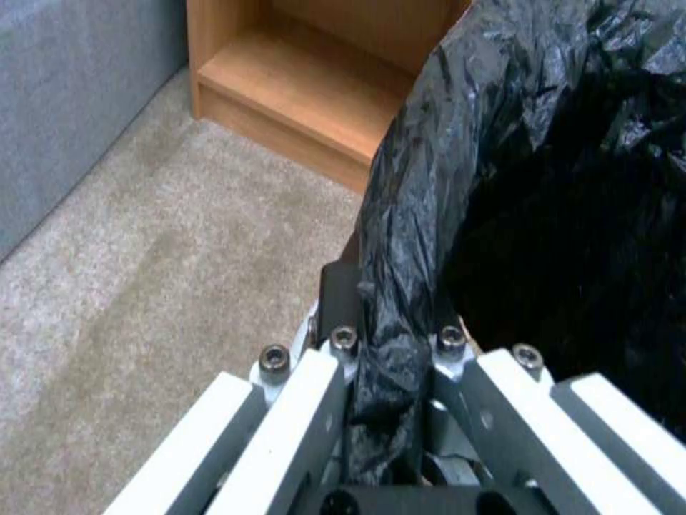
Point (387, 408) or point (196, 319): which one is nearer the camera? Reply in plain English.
Closer: point (387, 408)
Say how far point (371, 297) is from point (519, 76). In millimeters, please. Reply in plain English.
They're about 83 millimetres apart.
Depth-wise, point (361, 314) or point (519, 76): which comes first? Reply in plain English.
Point (361, 314) is nearer.
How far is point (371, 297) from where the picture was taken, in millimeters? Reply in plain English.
100 millimetres, roughly.
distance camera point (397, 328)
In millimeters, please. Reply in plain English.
Looks like 95 millimetres.
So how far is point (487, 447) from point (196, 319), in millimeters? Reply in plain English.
Looks like 402 millimetres.
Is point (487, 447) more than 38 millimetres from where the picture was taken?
yes
